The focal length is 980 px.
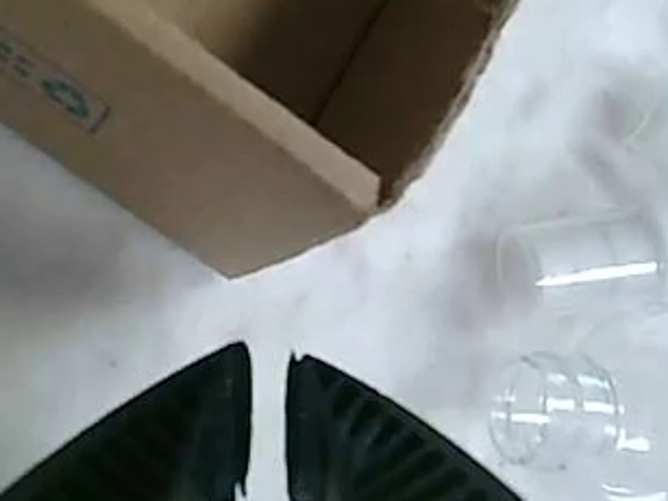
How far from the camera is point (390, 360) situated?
0.20 metres

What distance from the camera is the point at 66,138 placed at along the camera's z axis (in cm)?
16.1

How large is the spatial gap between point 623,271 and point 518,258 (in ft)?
0.07

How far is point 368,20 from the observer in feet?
0.65

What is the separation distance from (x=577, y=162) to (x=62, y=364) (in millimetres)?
118

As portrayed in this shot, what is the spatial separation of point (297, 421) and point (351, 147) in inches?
2.20

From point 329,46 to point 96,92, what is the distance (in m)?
0.07

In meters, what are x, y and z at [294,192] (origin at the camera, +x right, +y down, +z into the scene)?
(-0.006, -0.008, 0.137)

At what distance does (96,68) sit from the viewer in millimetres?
133

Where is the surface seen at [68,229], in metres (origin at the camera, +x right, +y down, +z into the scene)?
(-0.047, -0.004, 0.174)

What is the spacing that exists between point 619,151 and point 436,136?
0.325 ft

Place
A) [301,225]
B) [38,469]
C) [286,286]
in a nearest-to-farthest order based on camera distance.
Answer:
[38,469] → [301,225] → [286,286]

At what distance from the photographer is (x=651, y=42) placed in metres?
0.23

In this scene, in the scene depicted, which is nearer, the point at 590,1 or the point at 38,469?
the point at 38,469

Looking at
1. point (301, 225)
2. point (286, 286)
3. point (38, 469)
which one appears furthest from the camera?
point (286, 286)

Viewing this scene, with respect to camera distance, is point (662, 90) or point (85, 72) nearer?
point (85, 72)

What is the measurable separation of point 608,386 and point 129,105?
0.319 feet

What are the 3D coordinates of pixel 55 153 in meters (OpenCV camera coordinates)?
(-0.049, -0.017, 0.170)

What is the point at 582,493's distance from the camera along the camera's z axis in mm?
203

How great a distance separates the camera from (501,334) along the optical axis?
0.21m

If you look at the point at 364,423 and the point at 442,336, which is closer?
the point at 364,423

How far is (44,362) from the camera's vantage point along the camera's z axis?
0.554ft

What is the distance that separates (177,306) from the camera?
7.08 inches
